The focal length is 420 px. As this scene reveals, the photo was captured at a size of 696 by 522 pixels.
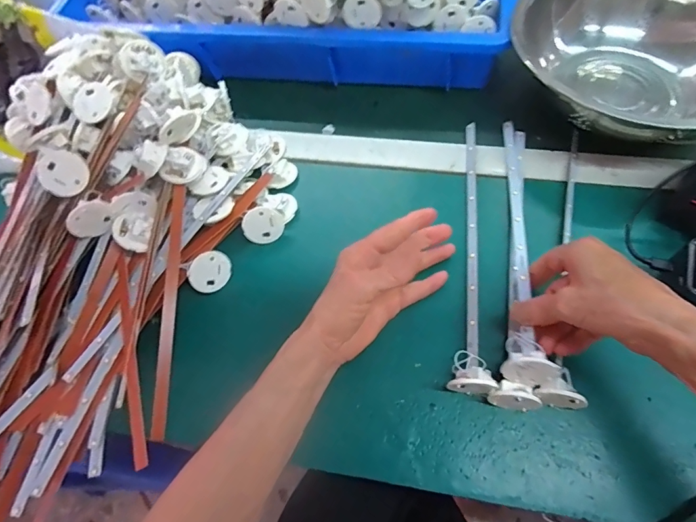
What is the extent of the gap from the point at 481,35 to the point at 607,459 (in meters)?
0.413

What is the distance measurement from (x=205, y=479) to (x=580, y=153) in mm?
447

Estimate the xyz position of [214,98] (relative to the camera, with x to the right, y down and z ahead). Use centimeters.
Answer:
(-13.5, -16.8, 44.9)

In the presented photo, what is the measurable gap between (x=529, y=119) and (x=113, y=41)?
17.54 inches

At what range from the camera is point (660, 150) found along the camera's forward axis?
1.289 feet

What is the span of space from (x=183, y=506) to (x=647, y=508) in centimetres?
32.3

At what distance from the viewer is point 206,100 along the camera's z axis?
43.9 centimetres

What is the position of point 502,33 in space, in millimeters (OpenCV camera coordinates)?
(162, -236, 419)

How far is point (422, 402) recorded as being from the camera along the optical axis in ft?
1.117

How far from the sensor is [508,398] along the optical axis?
301 millimetres

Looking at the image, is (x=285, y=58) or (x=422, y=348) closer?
(x=422, y=348)

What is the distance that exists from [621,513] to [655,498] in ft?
0.092

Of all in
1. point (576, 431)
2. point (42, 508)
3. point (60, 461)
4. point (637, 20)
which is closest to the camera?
point (576, 431)

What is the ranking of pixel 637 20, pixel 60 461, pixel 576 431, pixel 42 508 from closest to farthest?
pixel 576 431
pixel 60 461
pixel 637 20
pixel 42 508

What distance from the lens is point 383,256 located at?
13.81 inches

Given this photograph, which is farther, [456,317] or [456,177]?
[456,177]

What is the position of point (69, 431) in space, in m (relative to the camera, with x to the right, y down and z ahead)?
(-0.221, 0.136, 0.360)

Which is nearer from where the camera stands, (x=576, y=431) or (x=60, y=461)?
(x=576, y=431)

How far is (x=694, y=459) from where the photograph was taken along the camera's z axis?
285 mm

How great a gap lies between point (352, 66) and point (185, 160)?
223mm

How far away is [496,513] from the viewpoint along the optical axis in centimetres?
92.4

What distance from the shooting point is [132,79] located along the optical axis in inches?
16.55

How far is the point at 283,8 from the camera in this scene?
18.43 inches
